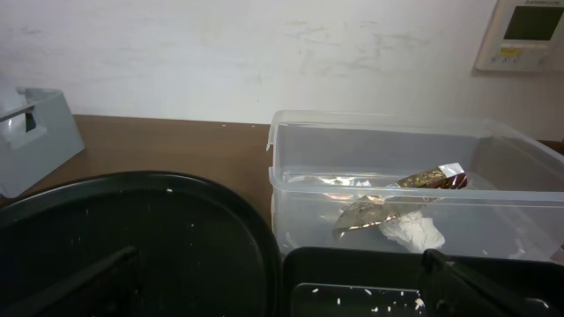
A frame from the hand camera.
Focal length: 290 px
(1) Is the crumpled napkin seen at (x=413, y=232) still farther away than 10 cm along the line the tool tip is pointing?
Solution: yes
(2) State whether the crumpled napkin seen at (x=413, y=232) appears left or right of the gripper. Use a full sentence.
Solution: The lateral correction needed for the crumpled napkin seen at (x=413, y=232) is to the right.
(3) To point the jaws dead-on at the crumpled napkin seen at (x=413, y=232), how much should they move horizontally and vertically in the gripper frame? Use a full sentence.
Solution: To line the gripper up with the crumpled napkin seen at (x=413, y=232) in its own frame, it should move 13.8 cm to the right and 12.2 cm down.
